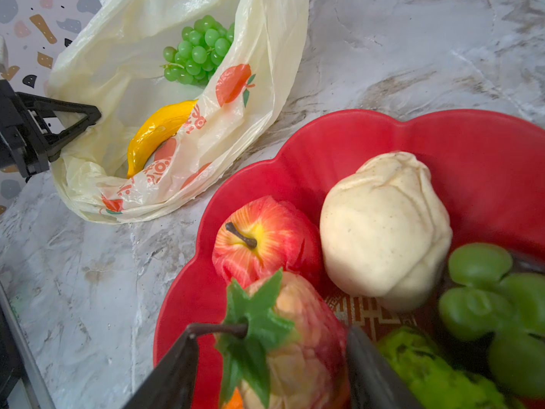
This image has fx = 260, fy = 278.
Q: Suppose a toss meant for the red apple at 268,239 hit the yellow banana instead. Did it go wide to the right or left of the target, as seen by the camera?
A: left
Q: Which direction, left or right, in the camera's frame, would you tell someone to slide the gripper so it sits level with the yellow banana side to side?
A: left
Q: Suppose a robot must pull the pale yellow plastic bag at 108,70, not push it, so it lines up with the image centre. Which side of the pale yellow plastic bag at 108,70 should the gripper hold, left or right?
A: right
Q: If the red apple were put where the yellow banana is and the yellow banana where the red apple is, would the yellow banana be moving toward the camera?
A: yes
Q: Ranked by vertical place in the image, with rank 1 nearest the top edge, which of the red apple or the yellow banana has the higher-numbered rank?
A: the red apple
